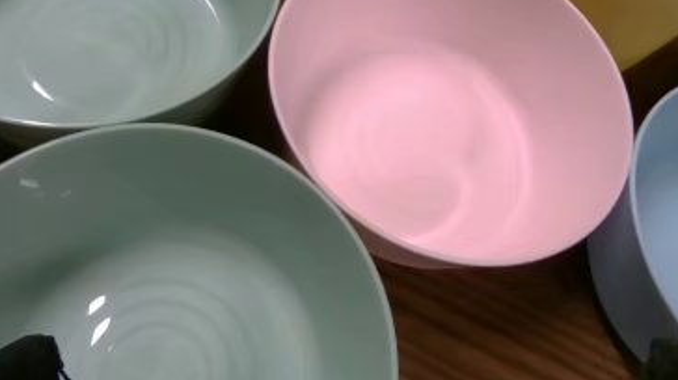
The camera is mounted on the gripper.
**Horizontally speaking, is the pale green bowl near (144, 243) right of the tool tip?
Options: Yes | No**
No

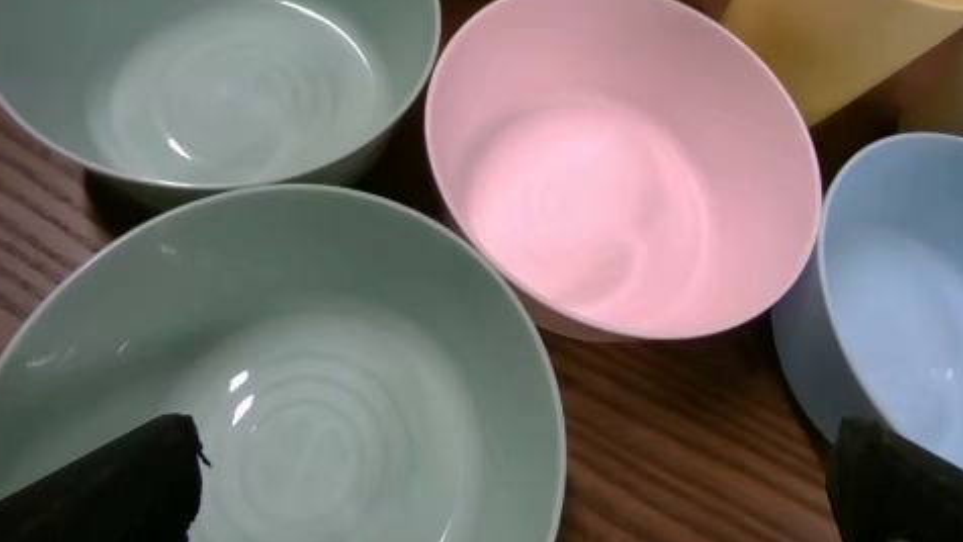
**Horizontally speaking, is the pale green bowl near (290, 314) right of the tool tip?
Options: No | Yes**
No

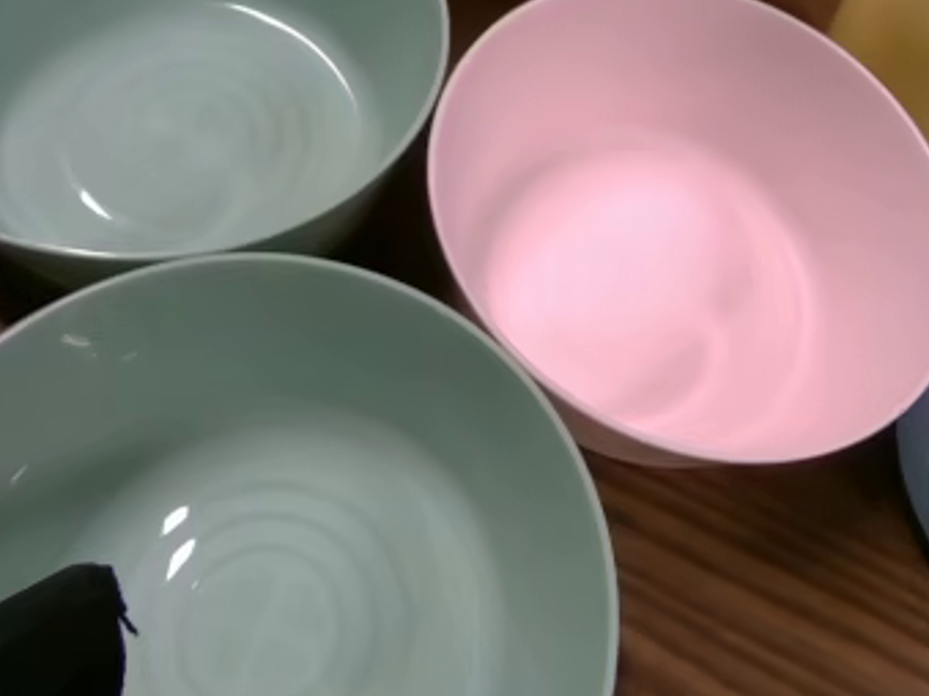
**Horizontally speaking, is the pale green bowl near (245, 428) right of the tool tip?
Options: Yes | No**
No

